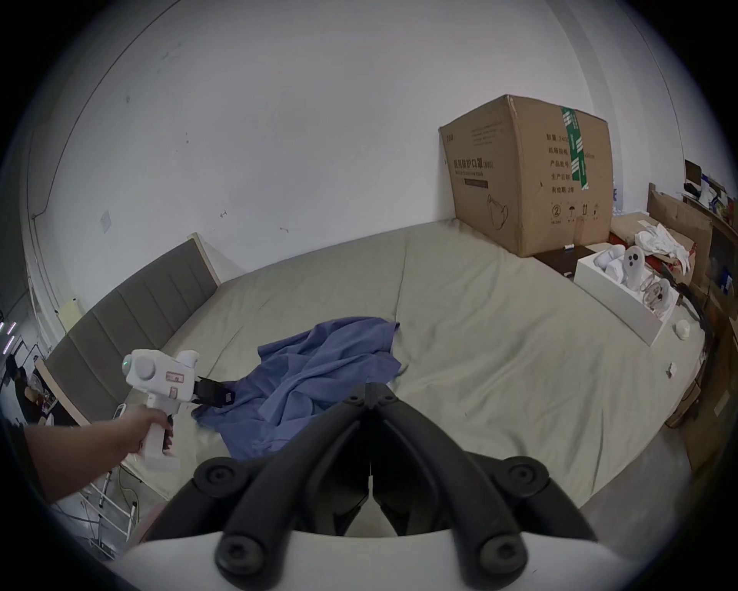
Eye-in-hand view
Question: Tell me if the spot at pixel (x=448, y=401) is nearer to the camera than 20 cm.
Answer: no

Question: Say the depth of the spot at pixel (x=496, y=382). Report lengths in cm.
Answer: 28.3 cm

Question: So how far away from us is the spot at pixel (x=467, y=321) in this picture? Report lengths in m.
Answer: 0.415 m

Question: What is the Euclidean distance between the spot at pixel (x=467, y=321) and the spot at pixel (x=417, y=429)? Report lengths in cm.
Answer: 39.1 cm

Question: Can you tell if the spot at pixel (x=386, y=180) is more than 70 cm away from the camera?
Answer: yes

